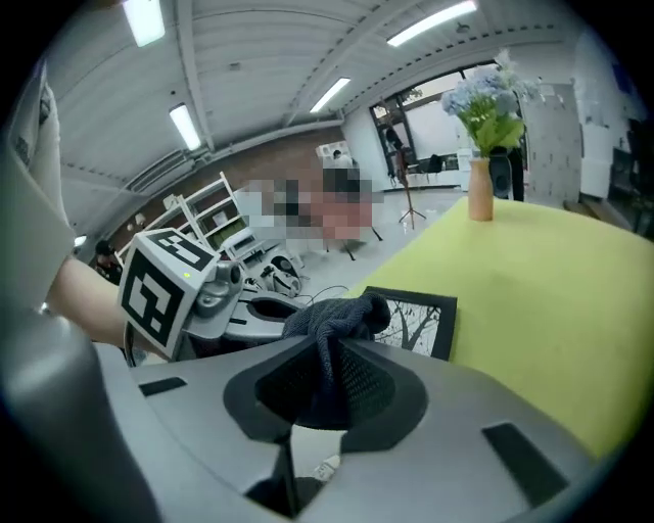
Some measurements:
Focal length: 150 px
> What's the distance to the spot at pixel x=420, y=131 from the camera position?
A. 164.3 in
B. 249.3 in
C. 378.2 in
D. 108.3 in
D.
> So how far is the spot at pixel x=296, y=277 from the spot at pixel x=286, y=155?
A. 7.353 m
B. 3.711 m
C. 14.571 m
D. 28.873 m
B.
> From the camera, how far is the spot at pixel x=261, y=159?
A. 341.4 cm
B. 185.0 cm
A.
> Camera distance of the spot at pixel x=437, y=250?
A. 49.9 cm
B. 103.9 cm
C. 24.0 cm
C.
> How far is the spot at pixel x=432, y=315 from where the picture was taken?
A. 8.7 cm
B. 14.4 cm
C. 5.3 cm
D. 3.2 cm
B.
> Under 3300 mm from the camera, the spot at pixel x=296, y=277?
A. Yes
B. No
A.
